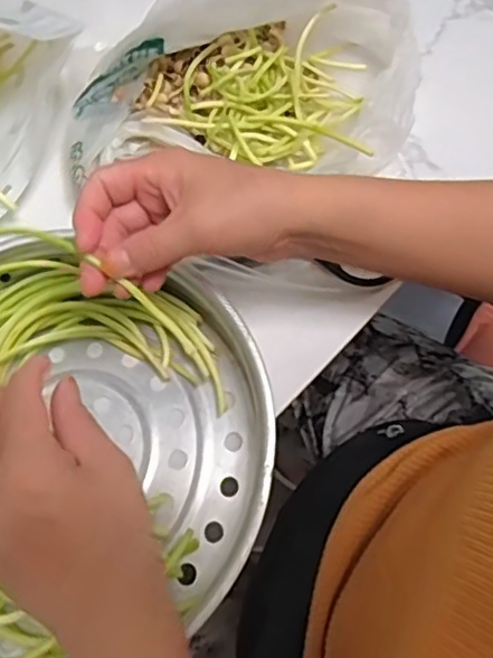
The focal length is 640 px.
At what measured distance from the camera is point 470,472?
320 millimetres

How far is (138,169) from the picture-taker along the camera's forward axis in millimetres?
334

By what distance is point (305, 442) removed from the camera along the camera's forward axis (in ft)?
2.20

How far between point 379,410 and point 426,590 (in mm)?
310

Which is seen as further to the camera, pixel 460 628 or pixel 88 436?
pixel 88 436

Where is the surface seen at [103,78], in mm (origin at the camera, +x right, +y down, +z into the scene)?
(-116, -201, 490)

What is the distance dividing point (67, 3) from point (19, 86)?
0.601 feet

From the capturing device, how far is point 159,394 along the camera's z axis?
454 millimetres

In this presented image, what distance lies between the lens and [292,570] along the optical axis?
1.604ft

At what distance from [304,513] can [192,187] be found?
27.6cm

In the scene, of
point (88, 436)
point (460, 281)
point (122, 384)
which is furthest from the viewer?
point (122, 384)

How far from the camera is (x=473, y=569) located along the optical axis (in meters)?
0.28

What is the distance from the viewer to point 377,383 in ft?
2.03

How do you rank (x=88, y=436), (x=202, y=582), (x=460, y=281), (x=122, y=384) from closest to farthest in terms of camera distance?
(x=88, y=436) → (x=460, y=281) → (x=202, y=582) → (x=122, y=384)

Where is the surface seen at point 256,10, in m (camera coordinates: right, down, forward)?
(0.008, -0.245, 0.460)

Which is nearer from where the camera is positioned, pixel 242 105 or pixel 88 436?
pixel 88 436

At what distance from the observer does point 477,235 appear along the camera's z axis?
35.7 centimetres

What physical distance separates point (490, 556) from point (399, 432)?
0.691 feet

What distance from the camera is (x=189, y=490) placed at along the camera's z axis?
1.427 ft

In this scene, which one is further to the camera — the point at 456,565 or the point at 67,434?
the point at 67,434

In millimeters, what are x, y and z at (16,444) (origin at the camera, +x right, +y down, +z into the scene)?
(-102, 49, 298)

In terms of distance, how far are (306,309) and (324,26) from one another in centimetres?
25.5

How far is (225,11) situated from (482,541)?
0.39 meters
